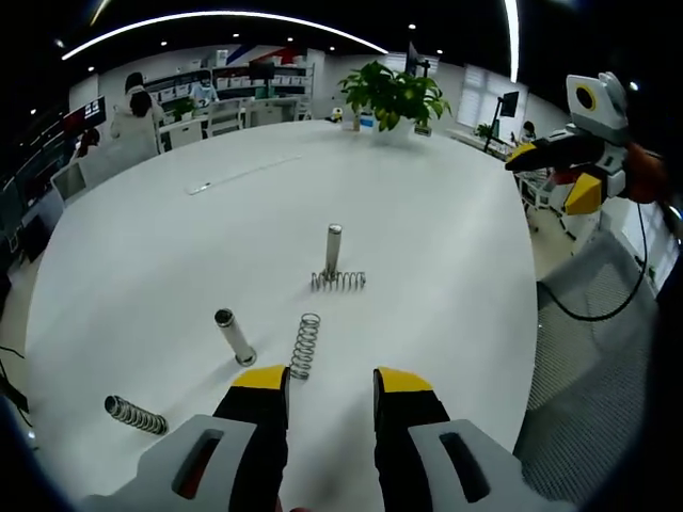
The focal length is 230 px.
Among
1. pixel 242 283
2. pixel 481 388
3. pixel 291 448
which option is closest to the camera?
pixel 291 448

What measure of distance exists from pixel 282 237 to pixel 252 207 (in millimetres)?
97

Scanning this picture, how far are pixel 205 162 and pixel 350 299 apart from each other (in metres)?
0.56

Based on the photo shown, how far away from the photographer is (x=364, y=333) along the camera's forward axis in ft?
0.60

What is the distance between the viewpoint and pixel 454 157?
811 millimetres

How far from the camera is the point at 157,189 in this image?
1.223 ft

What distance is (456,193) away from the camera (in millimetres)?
453

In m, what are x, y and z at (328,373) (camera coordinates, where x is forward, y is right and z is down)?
(0.154, -0.006, 0.080)

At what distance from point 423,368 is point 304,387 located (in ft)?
0.31

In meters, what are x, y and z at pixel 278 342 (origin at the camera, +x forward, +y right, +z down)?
(0.168, -0.047, 0.061)

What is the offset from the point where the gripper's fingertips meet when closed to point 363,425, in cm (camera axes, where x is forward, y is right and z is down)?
(1.1, 1.5, 5.0)

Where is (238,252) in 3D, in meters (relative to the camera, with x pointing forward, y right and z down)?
(0.242, -0.112, -0.016)

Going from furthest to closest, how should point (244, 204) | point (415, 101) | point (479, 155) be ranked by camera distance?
1. point (479, 155)
2. point (415, 101)
3. point (244, 204)

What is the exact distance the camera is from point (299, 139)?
693mm

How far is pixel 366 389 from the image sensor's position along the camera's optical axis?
146 millimetres

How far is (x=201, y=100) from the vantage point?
258.1 cm

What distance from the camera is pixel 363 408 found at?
0.14 metres

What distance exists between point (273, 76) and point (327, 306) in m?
4.59

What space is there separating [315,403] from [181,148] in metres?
0.99

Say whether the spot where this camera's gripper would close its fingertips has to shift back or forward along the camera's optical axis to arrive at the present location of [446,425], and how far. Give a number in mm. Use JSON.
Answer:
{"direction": "back", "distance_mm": 61}

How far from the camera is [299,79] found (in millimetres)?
4734

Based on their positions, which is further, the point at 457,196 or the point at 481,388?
the point at 457,196

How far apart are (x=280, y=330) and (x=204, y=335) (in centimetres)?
6.8

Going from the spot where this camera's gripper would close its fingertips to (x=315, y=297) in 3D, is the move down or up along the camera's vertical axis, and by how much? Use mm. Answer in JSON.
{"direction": "up", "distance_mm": 30}

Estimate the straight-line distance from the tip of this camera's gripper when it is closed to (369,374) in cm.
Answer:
5.1

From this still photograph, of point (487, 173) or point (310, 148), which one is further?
point (487, 173)

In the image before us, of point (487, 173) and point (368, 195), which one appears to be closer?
point (368, 195)
